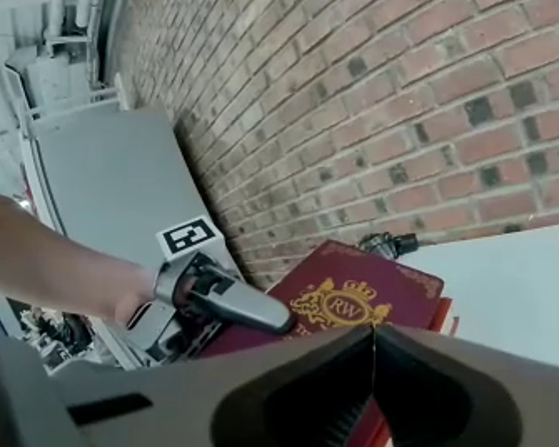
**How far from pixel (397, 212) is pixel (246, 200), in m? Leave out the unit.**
0.583

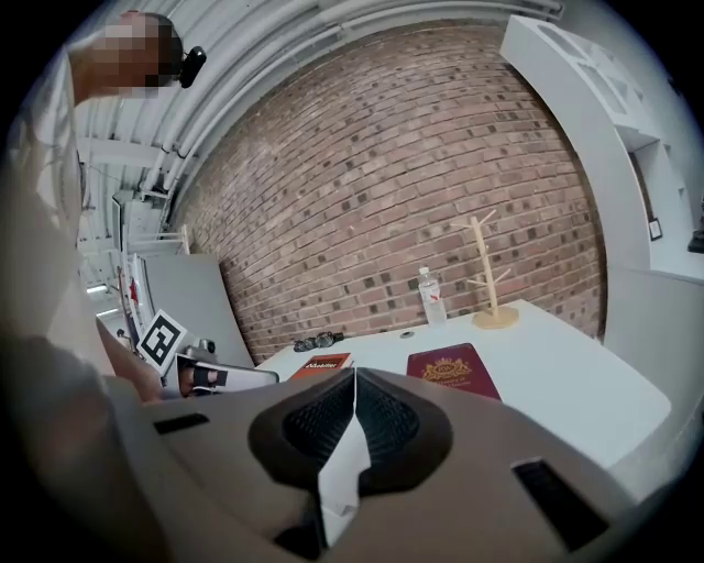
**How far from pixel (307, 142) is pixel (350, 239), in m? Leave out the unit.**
0.590

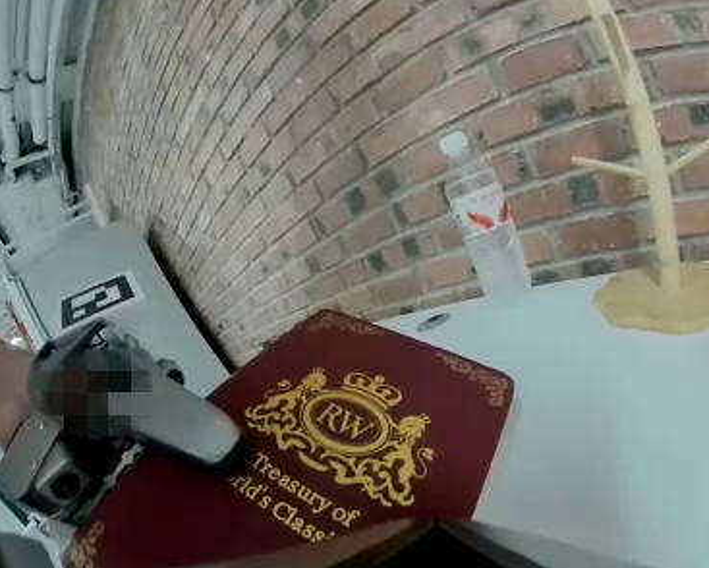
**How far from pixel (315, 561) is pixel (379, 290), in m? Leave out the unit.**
0.560

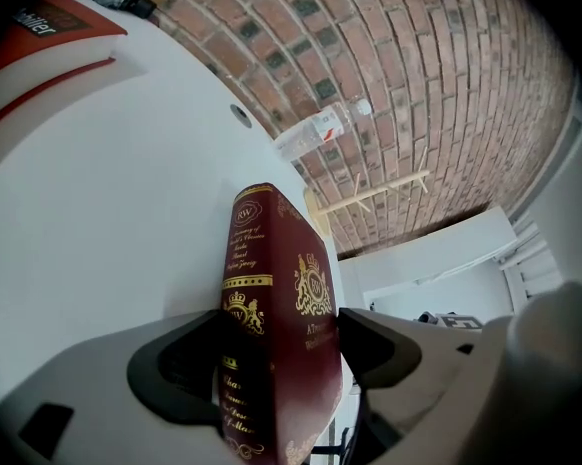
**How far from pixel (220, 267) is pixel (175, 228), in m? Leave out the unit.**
0.046

